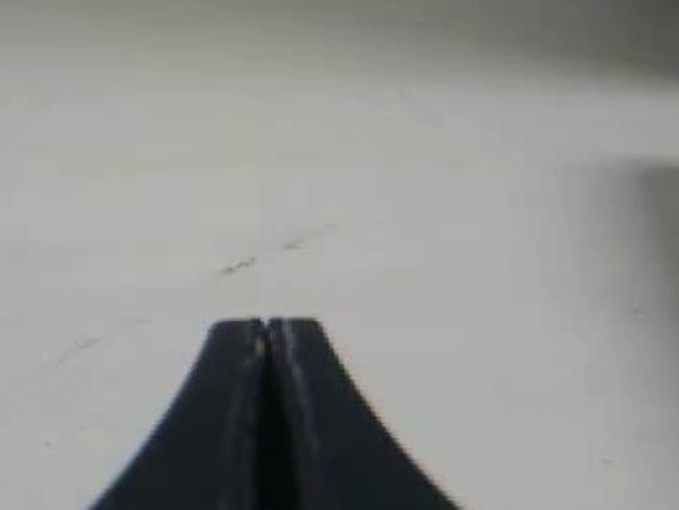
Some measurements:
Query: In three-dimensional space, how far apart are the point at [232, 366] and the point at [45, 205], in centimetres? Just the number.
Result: 32.5
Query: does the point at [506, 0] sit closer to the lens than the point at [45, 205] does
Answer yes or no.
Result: No
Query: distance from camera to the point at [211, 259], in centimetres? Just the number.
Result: 38.5
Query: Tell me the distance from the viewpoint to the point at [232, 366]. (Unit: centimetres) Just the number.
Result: 10.2
